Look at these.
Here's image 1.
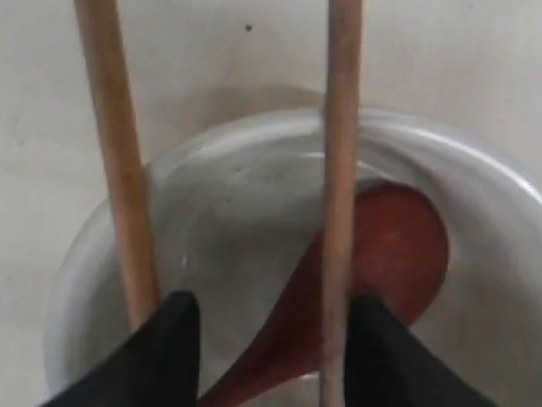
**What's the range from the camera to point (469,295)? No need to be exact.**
around 18 centimetres

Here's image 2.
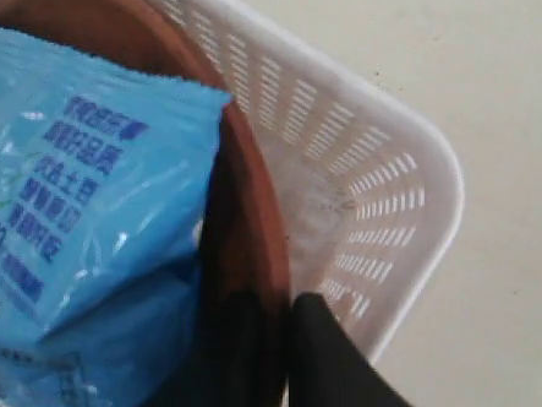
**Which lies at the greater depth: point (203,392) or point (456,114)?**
point (456,114)

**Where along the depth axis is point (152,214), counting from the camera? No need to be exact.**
around 10 centimetres

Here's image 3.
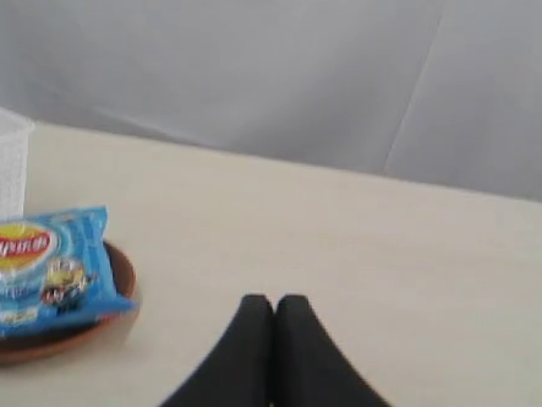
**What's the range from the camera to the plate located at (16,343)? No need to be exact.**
around 37 centimetres

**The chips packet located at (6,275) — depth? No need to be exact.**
around 38 centimetres

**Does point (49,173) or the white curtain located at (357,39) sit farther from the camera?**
the white curtain located at (357,39)

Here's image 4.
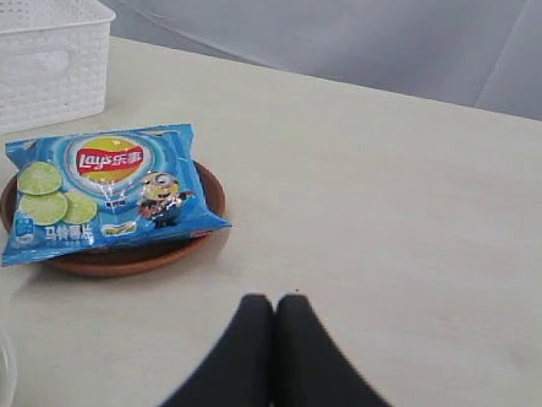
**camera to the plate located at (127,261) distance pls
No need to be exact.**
around 38 centimetres

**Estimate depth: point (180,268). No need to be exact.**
around 40 centimetres

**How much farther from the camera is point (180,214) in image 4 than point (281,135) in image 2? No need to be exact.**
16 centimetres

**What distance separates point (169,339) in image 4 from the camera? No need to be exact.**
around 35 centimetres

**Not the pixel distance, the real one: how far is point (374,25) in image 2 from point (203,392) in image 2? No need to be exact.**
around 17 centimetres

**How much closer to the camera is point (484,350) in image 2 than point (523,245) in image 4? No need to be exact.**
27 centimetres

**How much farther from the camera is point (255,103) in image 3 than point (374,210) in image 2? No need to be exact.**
72 centimetres

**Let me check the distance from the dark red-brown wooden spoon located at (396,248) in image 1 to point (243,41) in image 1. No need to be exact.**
around 7 centimetres

